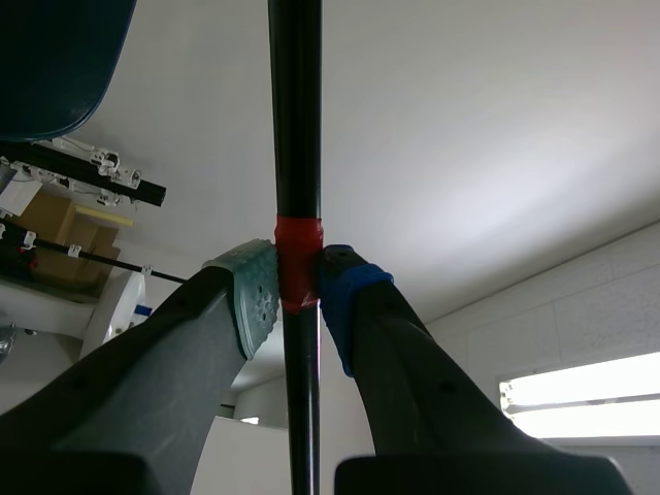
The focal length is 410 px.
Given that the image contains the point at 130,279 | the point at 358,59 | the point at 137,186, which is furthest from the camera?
the point at 130,279

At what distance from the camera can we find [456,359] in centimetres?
240.8

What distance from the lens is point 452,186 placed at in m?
1.549

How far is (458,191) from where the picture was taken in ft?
5.144

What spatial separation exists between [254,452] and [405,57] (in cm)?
207.9

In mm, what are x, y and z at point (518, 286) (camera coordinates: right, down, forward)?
(962, 217, 2128)

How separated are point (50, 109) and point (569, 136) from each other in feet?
4.512

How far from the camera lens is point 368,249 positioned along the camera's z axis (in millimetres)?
2028

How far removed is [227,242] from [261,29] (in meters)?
1.238

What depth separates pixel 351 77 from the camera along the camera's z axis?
1.191m

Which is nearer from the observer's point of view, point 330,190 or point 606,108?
point 606,108

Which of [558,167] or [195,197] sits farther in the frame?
[195,197]

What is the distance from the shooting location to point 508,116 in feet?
4.077

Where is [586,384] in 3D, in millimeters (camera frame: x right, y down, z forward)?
(1011, 563, 1614)

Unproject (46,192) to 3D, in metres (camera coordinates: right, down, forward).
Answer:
(-1.371, -0.251, 1.886)

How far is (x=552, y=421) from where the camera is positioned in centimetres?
169.2

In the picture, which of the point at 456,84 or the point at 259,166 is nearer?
the point at 456,84

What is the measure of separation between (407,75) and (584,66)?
0.472m

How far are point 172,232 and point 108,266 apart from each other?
443mm

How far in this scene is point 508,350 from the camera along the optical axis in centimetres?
204.8

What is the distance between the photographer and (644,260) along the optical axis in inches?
61.24

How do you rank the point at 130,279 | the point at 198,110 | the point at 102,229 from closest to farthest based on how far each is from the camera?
the point at 198,110 < the point at 130,279 < the point at 102,229

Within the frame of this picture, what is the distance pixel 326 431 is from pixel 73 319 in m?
1.508
